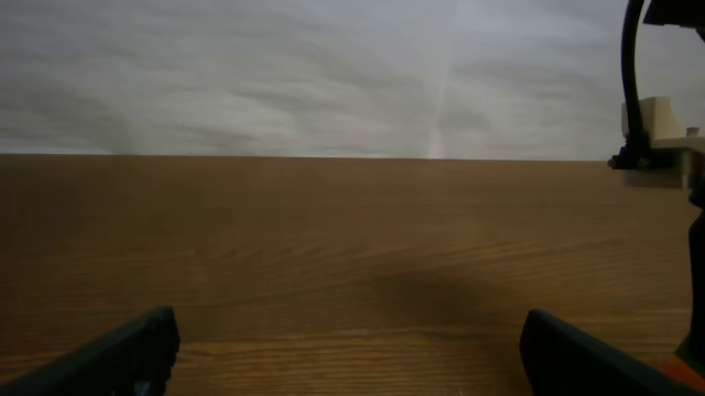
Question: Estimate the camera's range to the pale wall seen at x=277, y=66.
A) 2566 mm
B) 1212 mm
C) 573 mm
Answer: C

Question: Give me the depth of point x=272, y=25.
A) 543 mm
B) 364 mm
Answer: A

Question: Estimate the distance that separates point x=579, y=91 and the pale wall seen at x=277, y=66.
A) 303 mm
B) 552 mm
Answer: B

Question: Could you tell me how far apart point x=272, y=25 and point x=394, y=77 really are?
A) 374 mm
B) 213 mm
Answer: B

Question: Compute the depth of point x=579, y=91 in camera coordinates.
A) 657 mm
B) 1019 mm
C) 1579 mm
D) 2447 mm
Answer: A

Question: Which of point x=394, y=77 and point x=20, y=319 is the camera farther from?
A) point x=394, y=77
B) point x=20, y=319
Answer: A

